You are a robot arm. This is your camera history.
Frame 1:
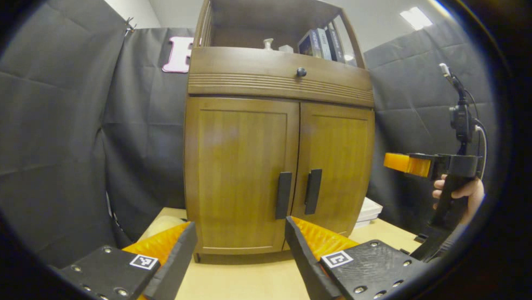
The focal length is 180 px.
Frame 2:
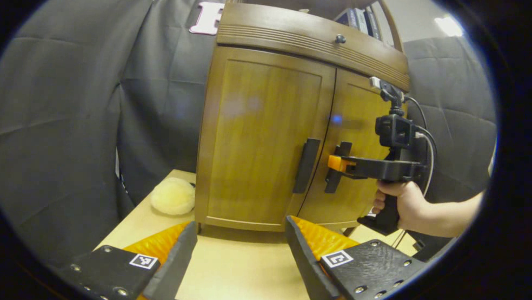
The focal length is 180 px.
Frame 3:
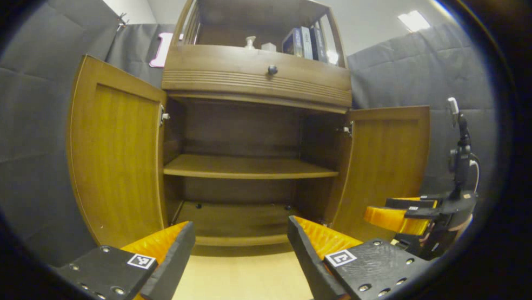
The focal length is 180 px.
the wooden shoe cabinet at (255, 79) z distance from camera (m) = 0.45
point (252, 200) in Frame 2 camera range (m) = 0.43
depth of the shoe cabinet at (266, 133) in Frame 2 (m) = 0.38
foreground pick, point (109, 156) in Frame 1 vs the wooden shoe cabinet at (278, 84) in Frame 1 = wooden shoe cabinet at (278, 84) in Frame 1
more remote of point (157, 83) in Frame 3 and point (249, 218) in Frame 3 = point (157, 83) in Frame 3
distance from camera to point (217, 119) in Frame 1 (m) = 0.38
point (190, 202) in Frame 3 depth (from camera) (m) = 0.81
